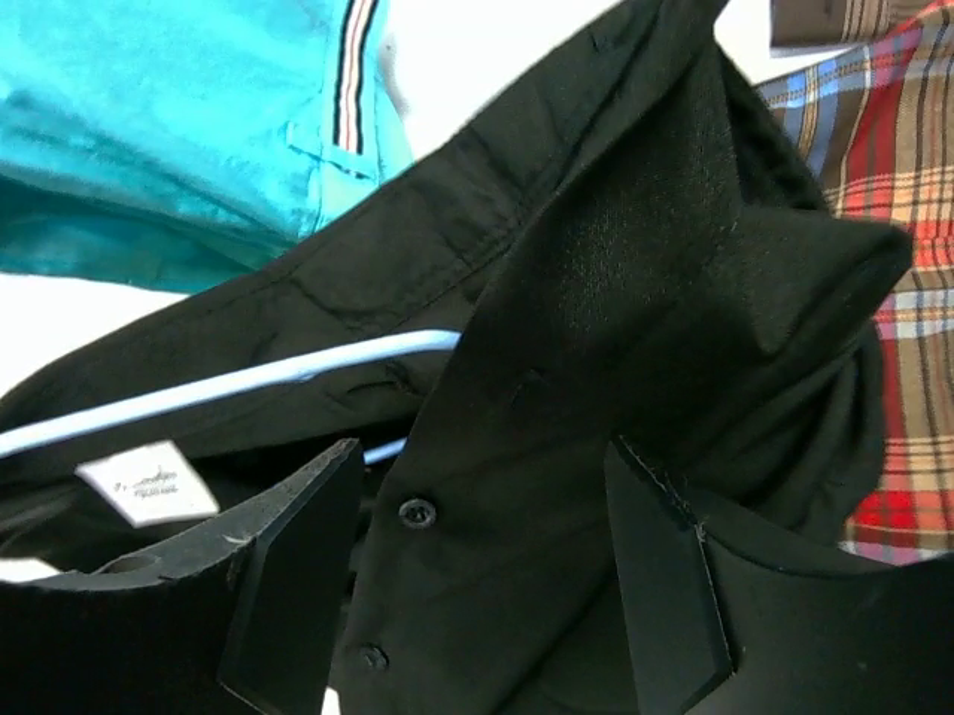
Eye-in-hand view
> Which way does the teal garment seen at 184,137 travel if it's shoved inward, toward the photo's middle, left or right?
Right
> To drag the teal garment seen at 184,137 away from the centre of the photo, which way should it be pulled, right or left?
Left
